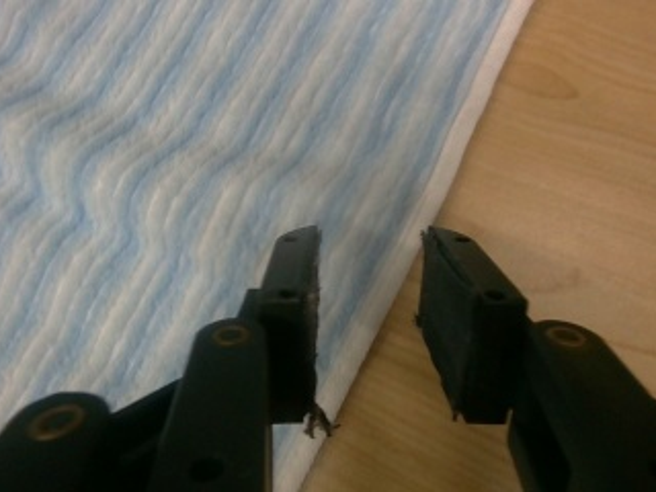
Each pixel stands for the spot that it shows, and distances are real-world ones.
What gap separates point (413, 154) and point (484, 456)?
0.308ft

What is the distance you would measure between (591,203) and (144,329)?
14.6 centimetres

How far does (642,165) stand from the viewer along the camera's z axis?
0.14 meters

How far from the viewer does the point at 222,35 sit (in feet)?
0.52

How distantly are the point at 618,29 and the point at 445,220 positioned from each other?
9.0 cm

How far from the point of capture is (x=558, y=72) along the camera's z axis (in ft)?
0.49

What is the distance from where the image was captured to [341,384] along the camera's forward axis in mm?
133

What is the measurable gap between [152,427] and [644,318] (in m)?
0.14

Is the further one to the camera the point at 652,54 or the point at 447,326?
the point at 652,54

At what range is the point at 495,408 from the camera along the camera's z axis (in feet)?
0.26

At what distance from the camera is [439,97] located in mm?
149

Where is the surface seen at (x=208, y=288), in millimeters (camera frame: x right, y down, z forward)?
(-38, 13, 141)

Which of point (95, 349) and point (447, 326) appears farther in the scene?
point (95, 349)

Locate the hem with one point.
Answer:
(427, 216)

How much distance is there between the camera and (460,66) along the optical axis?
15.1 cm

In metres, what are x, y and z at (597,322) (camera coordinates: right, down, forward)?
(0.081, 0.023, 0.133)

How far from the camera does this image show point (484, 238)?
139 mm
